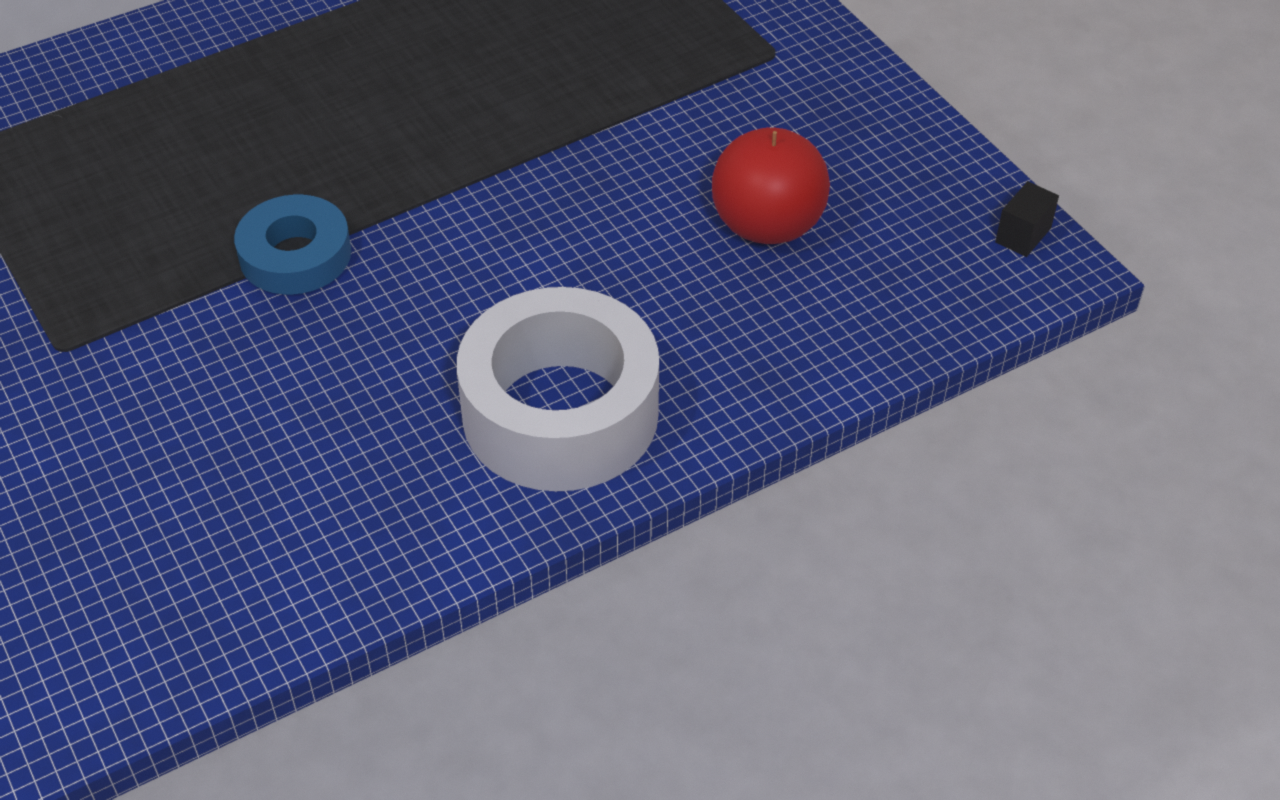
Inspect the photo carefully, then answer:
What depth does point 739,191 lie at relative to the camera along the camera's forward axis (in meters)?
1.10

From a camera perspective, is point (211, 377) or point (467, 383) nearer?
point (467, 383)

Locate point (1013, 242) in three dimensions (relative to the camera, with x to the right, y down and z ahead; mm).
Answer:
(239, -101, 1134)

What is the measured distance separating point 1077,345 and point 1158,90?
50.4 centimetres

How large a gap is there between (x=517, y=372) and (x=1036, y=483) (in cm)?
104.5

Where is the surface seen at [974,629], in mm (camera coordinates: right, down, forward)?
(348, 239, 1841)

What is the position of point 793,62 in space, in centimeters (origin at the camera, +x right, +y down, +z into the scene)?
(10.9, -24.1, 126.3)

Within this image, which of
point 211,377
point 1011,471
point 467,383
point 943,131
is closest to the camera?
point 467,383

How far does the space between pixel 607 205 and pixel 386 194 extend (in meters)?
0.15

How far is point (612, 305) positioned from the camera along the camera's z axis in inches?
40.98

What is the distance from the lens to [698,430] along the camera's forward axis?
1.04 m

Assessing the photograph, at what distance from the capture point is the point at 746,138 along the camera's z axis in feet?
3.65

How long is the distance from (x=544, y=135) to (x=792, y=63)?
0.19 metres

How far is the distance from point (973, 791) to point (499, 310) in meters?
0.90

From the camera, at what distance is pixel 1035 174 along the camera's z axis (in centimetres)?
229.6

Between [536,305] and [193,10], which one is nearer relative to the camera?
[536,305]

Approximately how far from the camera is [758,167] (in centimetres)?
109.4

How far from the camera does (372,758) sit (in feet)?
5.71

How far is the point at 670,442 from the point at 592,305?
93 mm

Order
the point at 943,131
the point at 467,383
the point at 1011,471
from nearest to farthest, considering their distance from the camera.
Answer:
the point at 467,383 → the point at 943,131 → the point at 1011,471

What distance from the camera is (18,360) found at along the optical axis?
1076 mm

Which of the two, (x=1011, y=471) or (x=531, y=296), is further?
(x=1011, y=471)

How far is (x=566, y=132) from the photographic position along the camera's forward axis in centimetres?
120.9
